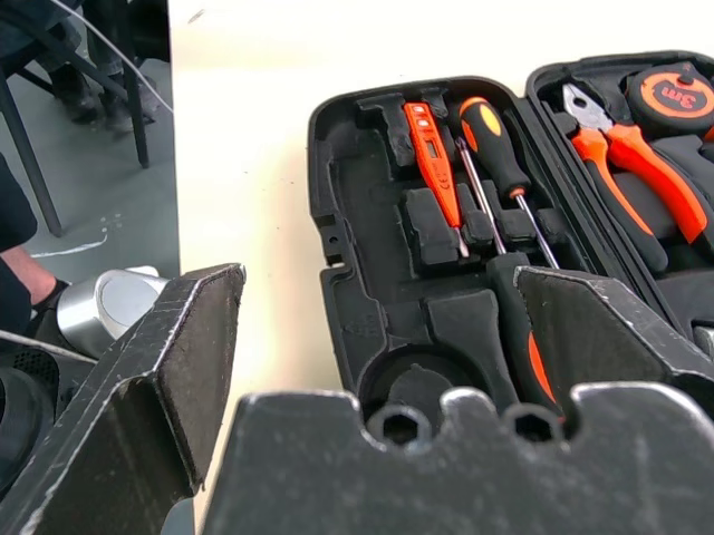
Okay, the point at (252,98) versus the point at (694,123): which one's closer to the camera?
The point at (694,123).
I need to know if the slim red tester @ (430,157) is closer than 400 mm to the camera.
Yes.
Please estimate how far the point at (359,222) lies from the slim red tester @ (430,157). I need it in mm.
59 mm.
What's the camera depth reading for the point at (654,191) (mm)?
255 mm.
